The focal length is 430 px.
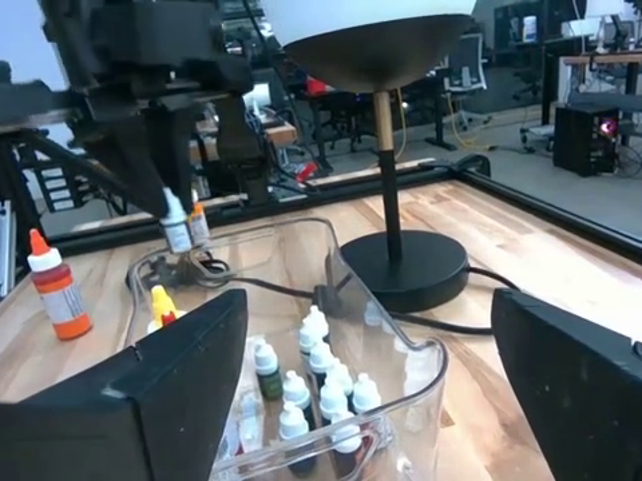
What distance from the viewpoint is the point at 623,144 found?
10.744 ft

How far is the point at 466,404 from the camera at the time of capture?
30.0 cm

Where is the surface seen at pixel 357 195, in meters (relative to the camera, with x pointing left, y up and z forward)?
(-0.067, 0.081, 0.784)

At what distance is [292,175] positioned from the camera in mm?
839

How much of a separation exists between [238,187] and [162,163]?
0.502 meters

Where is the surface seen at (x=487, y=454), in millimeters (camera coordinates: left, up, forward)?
(-102, -131, 260)

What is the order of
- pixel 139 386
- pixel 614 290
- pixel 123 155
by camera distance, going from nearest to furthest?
pixel 139 386 → pixel 123 155 → pixel 614 290

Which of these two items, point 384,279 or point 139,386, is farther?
point 384,279

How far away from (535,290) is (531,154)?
4.008m

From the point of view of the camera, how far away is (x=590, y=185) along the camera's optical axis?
303.5cm

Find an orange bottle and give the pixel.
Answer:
(54, 289)

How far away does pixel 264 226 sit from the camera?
71.4 centimetres

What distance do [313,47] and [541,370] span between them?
32.7 cm

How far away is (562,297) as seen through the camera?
1.322ft

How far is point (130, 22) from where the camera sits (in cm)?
25.0

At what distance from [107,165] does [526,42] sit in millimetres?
4484

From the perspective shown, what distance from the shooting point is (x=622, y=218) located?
2.458 m

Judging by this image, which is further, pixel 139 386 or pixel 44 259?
pixel 44 259
